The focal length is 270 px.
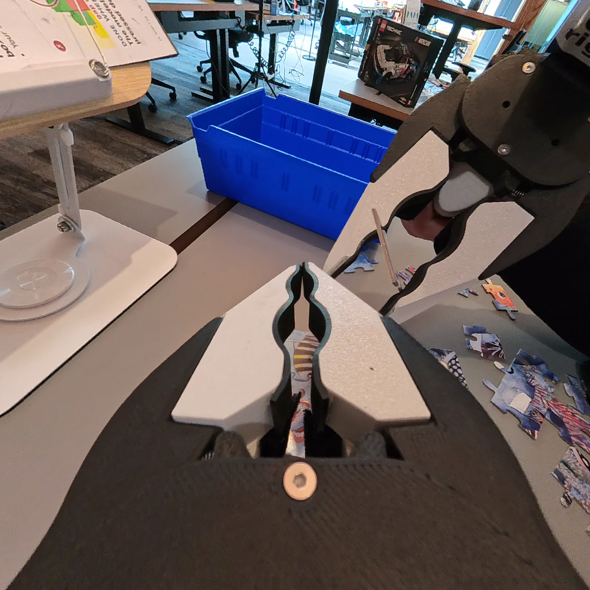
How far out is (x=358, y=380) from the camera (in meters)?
0.072

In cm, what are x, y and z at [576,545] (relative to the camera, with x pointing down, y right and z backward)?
(19.8, 22.3, -20.5)

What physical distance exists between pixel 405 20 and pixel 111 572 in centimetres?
216.7

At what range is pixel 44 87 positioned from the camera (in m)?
0.169

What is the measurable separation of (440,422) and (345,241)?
4.23 inches

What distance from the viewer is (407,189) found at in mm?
144

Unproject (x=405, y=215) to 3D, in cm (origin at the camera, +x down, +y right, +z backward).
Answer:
(-5.2, 7.3, -17.4)

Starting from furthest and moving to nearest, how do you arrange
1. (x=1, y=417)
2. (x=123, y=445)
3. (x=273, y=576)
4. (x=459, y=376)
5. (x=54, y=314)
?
(x=459, y=376)
(x=54, y=314)
(x=1, y=417)
(x=123, y=445)
(x=273, y=576)

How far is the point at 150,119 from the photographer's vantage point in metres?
2.223

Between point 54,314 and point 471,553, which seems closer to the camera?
point 471,553

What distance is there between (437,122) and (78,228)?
35.5cm

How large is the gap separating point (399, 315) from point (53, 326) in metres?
0.294

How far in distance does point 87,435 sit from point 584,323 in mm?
446

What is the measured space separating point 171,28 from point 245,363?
2.326m

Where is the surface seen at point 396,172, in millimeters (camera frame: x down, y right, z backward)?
(-67, 56, -145)

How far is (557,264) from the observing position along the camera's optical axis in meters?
0.239

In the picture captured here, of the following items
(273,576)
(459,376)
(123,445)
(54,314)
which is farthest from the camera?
(459,376)

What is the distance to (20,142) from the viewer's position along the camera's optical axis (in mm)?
1768

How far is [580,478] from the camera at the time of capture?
0.237m

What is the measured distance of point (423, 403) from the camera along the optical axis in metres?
0.066

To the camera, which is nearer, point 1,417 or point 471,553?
point 471,553

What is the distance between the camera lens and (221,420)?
6.4 centimetres

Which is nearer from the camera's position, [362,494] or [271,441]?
[362,494]
